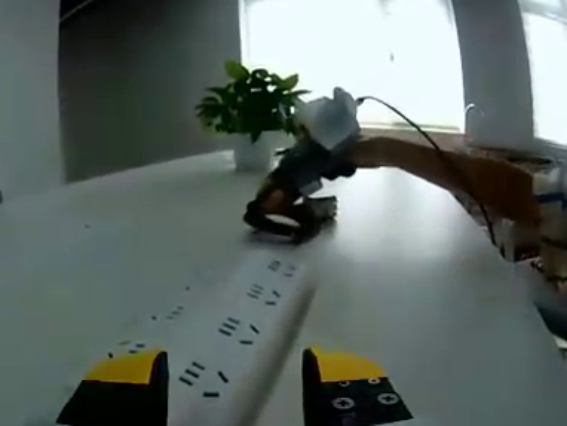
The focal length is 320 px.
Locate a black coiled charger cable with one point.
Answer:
[288,217]

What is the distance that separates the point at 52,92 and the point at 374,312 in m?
3.378

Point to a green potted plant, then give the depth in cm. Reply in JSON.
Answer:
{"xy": [253, 101], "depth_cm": 95.3}

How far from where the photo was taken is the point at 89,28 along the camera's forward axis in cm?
252.9

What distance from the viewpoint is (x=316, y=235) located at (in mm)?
426

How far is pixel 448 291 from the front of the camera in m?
0.271

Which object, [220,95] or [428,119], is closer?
[220,95]

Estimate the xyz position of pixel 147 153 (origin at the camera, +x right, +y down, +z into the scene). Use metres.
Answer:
(-1.286, -0.572, 2.760)

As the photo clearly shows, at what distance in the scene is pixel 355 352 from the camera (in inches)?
7.92

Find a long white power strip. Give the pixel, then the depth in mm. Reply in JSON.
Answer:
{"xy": [232, 331], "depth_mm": 180}

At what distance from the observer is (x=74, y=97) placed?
2.800 meters

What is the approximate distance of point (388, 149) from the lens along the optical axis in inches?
17.14

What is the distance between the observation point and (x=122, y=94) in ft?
8.681

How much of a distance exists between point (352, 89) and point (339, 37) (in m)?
0.411

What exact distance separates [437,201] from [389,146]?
245 mm

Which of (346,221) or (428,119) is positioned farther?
(428,119)

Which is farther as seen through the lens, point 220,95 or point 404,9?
point 404,9

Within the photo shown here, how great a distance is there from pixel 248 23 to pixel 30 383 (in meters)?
2.669

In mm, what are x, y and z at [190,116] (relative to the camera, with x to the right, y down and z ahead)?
(-785, -840, 2541)

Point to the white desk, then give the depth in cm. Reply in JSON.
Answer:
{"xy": [36, 281], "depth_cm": 26.2}

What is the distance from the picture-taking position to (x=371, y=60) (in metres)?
2.037
